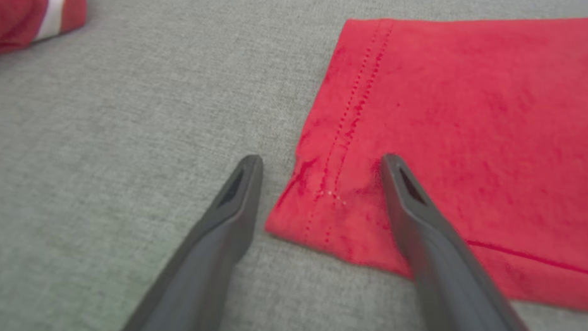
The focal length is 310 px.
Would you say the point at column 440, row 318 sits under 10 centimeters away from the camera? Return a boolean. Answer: True
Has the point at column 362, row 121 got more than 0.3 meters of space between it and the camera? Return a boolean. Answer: False
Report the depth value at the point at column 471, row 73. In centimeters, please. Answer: 11.0 centimeters
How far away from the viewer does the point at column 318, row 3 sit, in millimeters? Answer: 171 millimeters
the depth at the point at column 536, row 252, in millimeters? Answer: 75 millimeters
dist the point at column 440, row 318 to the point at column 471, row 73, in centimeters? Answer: 9.2 centimeters
